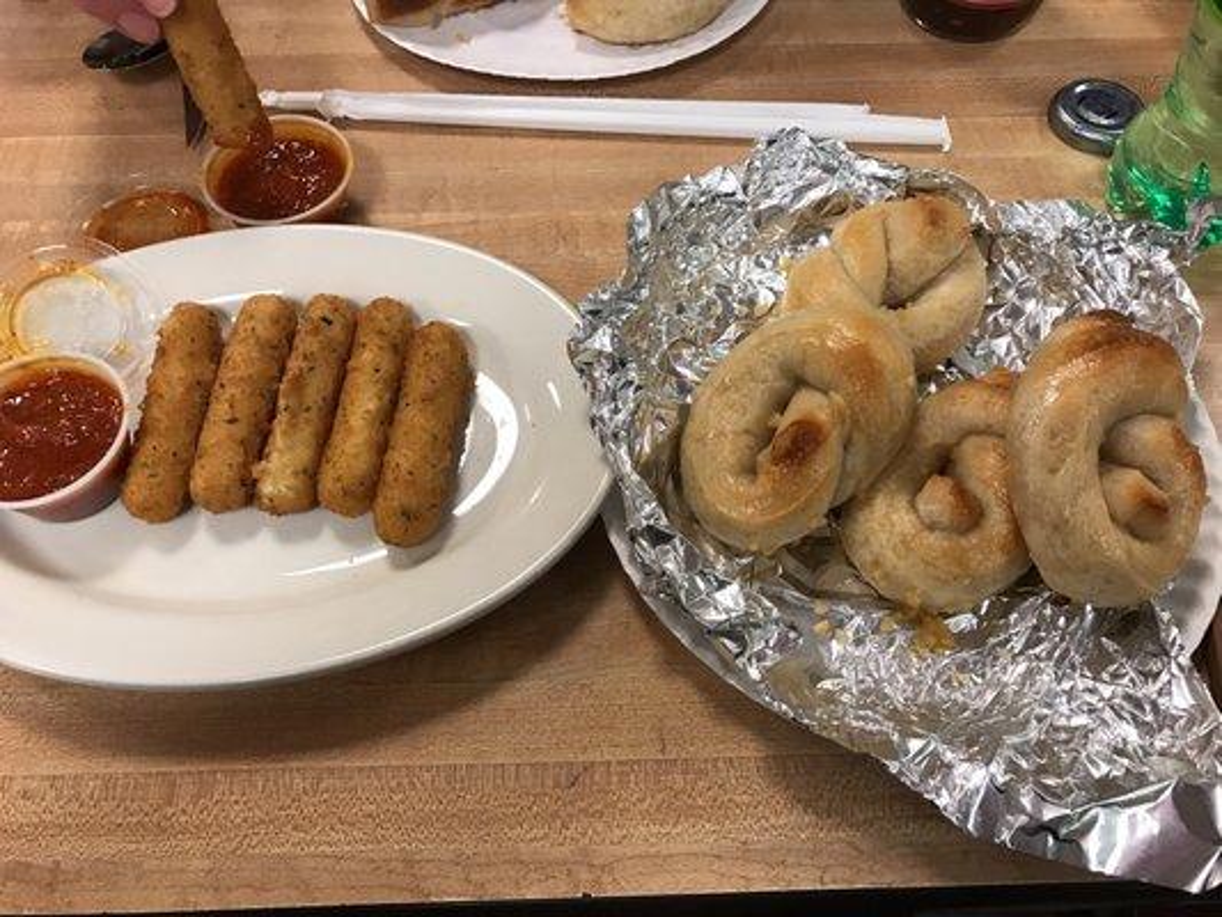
### In the real world, how long is the small sauce container lid seen at (145, 212)?
A. 3 cm
B. 6 cm
B

### is the mozzarella stick seen at (425, 439) over 1 cm wide
A. No
B. Yes
B

### Looking at the breaded fried stick seen at (173, 413), how wide is it? Round it.
2 cm.

### What's the minimum gripper opening that fits around the white paper straw seen at (620, 118)? Round it.
1 cm.

